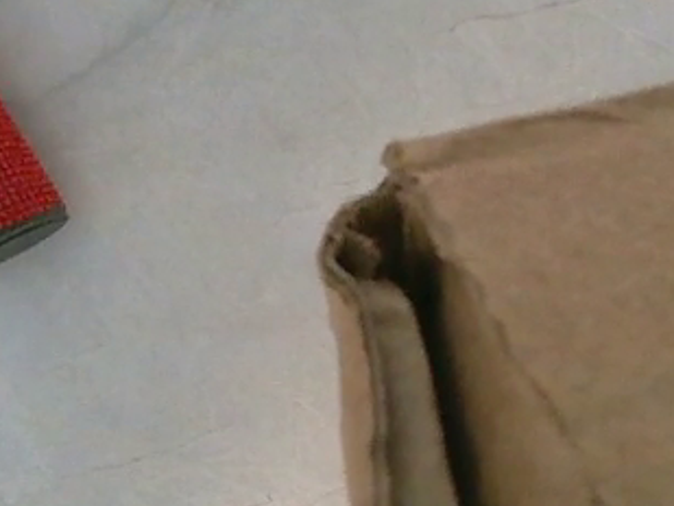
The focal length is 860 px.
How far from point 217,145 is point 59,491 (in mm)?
111

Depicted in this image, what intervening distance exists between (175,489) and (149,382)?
3.3 cm

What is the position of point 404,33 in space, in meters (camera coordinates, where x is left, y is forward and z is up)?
(-0.021, 0.263, 0.066)

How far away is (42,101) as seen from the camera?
0.257 m

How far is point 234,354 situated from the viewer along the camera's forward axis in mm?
260

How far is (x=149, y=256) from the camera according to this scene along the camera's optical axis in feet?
0.848

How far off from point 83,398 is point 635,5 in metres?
0.207

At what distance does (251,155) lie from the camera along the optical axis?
26.0cm

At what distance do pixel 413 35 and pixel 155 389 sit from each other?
13.0cm

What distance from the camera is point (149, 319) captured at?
0.848ft

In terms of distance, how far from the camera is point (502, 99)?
0.265m

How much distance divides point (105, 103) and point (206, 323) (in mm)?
69

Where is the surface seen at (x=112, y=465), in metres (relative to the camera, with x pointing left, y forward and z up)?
(0.065, 0.257, -0.063)

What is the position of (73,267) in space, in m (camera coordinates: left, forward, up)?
(0.075, 0.257, -0.005)

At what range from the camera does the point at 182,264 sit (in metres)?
0.259

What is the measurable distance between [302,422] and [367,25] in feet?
0.397

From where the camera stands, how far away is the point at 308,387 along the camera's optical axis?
261 mm

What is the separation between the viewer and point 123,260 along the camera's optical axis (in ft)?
0.847
